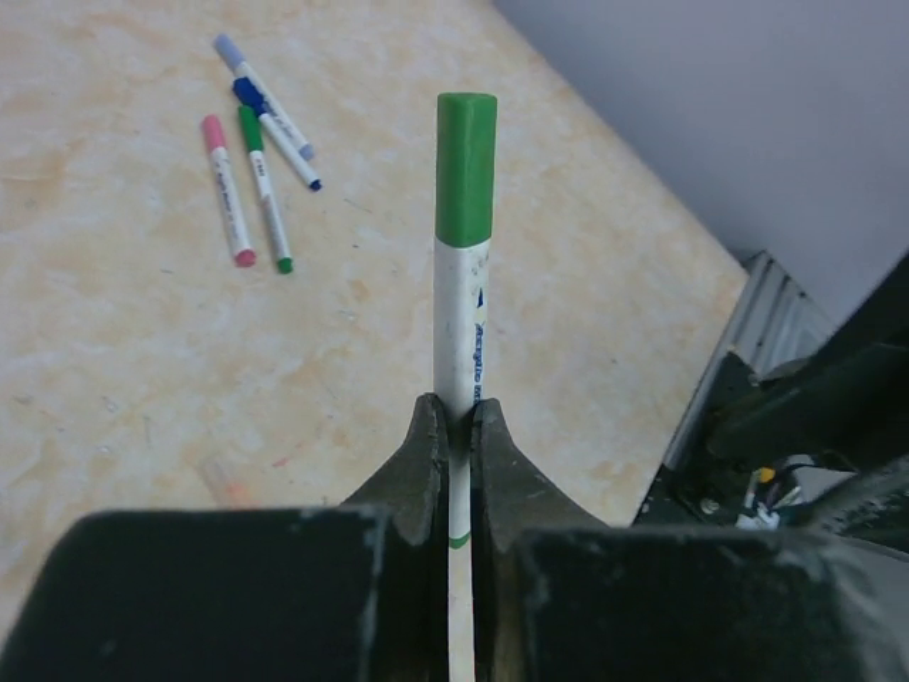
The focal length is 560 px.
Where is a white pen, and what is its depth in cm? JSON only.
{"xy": [229, 50], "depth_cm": 43.7}
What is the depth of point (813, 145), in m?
0.610
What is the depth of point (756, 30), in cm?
57.9
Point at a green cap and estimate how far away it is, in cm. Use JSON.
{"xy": [465, 135], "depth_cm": 10.8}
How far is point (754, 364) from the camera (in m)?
0.599
